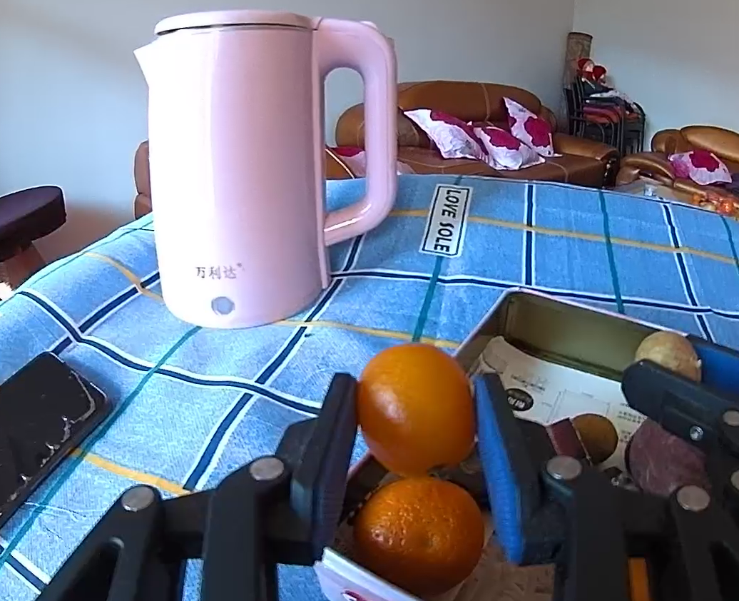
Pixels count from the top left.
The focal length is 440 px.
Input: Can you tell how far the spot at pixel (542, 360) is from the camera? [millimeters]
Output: I'd estimate 264 mm.
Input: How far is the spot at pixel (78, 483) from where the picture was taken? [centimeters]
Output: It's about 17.4 cm away.
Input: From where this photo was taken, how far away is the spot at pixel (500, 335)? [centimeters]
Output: About 27.3 cm.
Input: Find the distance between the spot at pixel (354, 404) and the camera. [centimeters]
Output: Approximately 11.4 cm.
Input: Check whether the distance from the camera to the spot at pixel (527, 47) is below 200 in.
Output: yes
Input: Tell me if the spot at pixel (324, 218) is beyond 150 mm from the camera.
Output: yes
